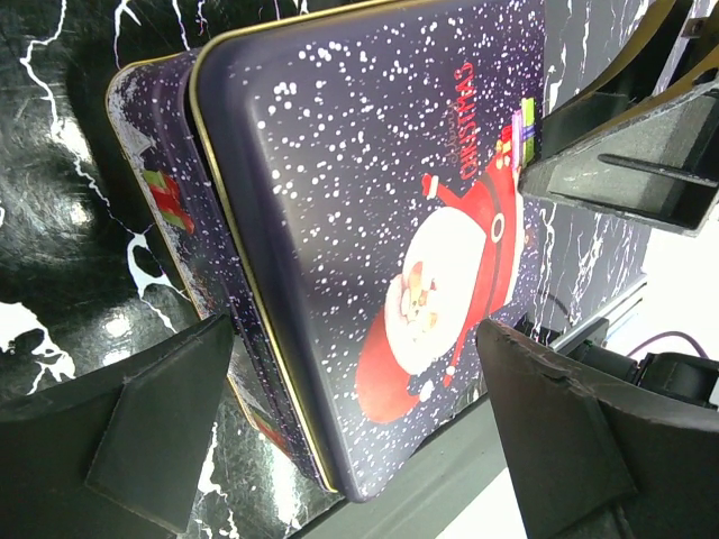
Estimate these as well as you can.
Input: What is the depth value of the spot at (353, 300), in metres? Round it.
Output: Maybe 0.13 m.
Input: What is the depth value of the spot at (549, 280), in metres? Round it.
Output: Maybe 0.44 m.
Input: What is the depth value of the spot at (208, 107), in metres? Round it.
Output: Maybe 0.09 m.
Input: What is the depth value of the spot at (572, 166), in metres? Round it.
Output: Maybe 0.20 m.
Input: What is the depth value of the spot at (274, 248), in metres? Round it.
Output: Maybe 0.11 m.
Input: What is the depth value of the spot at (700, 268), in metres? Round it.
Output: Maybe 0.69 m.
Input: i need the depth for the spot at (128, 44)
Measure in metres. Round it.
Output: 0.14 m.
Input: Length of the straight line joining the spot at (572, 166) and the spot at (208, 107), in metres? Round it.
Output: Around 0.16 m.
